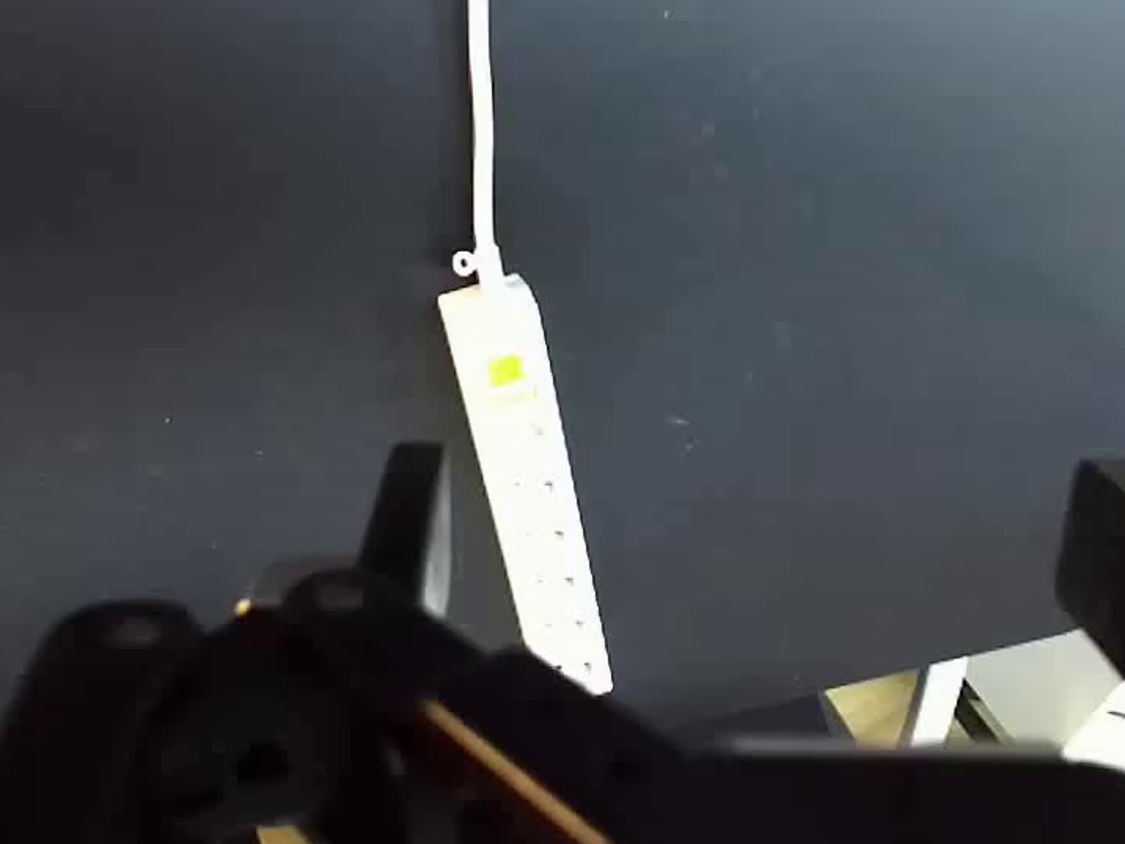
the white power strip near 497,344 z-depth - 0.64 m
